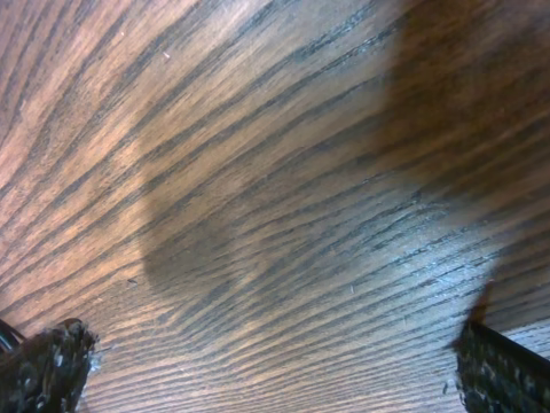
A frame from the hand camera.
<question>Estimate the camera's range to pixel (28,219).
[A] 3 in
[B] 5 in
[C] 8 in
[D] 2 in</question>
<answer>B</answer>
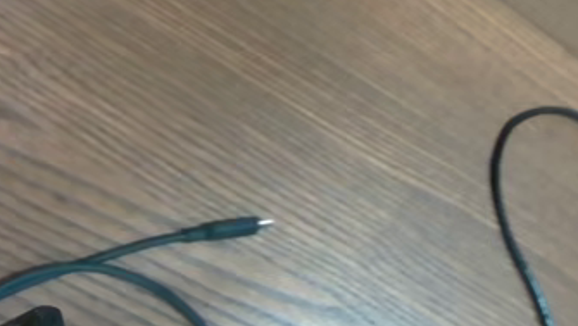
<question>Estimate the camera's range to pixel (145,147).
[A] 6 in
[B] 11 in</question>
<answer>B</answer>
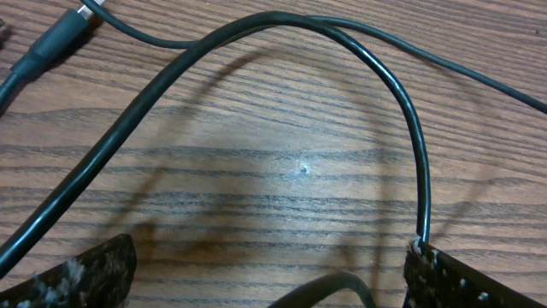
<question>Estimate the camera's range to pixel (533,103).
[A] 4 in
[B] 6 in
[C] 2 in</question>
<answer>B</answer>
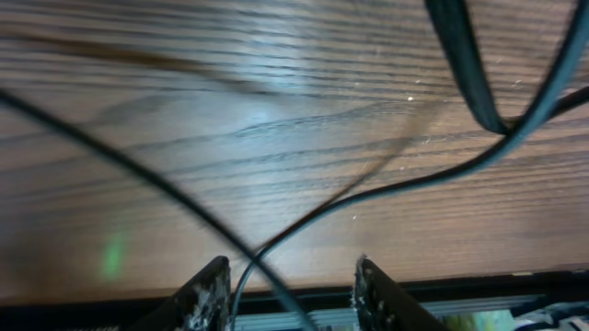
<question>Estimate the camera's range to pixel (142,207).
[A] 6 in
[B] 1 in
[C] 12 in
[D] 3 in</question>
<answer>A</answer>
